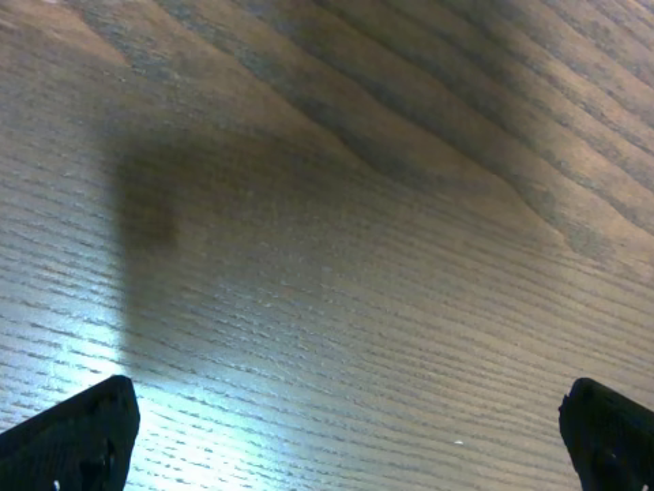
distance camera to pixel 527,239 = 16.1 centimeters.
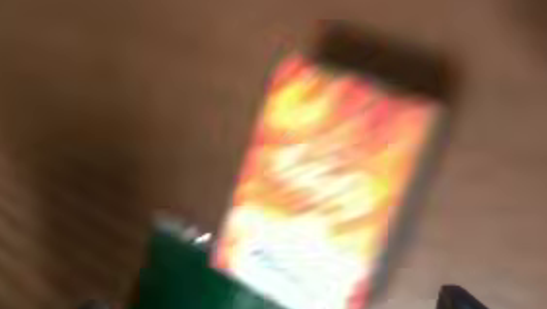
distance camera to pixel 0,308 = 30.6 centimeters.
